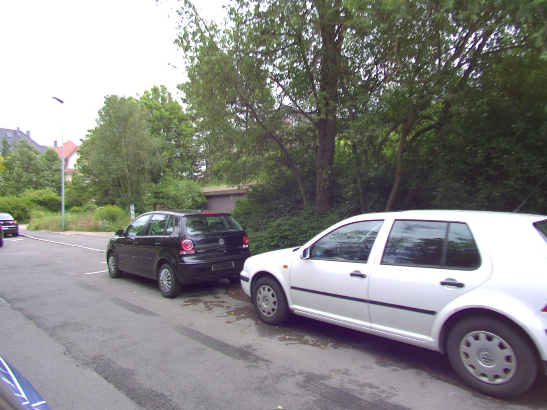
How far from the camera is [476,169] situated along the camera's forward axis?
6011 millimetres

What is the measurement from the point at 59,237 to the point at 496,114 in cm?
1965

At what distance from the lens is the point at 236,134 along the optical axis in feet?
39.1

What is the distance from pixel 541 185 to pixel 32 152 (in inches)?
2409

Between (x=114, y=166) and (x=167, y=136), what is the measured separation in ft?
23.9

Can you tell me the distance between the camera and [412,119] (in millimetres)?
6944

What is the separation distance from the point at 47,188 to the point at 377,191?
45.1 metres

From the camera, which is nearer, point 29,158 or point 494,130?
point 494,130

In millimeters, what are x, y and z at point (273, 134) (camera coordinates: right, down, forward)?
(13, -2066, 10286)

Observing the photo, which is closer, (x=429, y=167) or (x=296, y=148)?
(x=429, y=167)

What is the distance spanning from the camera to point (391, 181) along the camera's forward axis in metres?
7.83

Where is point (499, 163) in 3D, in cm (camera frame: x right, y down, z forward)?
(413, -74, 613)

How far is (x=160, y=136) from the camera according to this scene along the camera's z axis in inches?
1164

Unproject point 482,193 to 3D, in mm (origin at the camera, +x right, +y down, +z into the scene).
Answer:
(3578, -184, 5763)

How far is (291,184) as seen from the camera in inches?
509

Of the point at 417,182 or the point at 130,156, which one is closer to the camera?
the point at 417,182

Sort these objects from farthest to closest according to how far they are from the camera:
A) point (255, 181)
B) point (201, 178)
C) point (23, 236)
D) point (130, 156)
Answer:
point (201, 178)
point (130, 156)
point (23, 236)
point (255, 181)

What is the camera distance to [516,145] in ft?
17.5

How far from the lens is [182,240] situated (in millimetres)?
5559

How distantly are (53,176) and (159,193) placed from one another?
34.8m

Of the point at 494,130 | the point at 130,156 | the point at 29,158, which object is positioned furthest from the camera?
the point at 29,158

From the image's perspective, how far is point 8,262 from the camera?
9.83 metres

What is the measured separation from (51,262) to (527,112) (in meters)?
11.6
